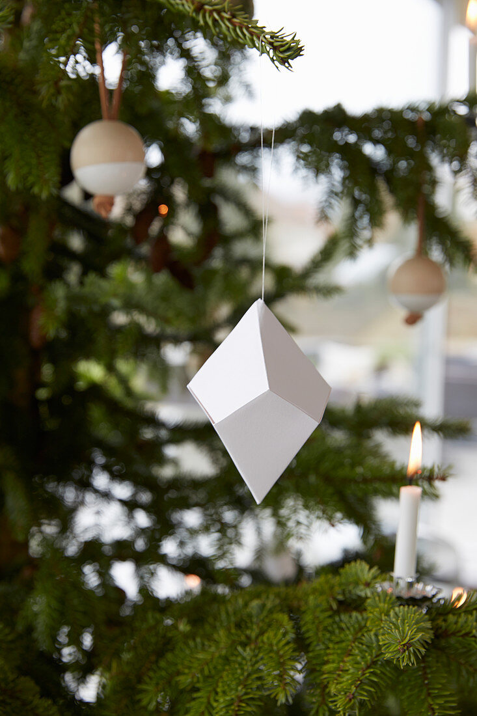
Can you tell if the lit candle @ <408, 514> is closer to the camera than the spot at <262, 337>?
No.

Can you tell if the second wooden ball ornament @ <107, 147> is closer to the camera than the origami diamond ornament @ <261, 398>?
No.

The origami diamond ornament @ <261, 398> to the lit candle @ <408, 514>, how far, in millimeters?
143 mm.

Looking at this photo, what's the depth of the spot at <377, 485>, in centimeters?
68.3 cm.

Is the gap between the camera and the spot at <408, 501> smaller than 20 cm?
No.

